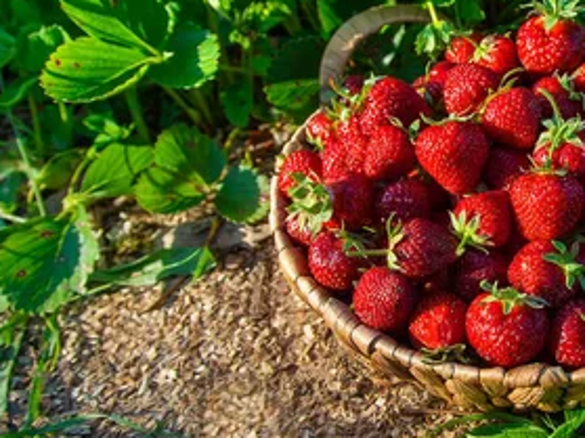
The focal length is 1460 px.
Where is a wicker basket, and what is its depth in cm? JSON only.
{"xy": [544, 380], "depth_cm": 63.8}
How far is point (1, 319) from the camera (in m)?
0.805
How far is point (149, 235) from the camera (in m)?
0.847
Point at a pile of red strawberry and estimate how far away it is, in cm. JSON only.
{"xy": [535, 195], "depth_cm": 66.4}
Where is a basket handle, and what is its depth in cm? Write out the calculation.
Pixel: (359, 34)
Endpoints: (317, 74), (420, 7)
Size in pixels = sqrt((420 - 317)**2 + (74 - 7)**2) = 123 px
Real size ~ 6.7 cm
Depth = focal length * real size / size in pixels = 1460 * 6.7 / 123 = 79.5 cm
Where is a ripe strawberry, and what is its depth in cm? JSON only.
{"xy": [550, 271], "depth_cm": 65.9}
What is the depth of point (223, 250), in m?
0.829
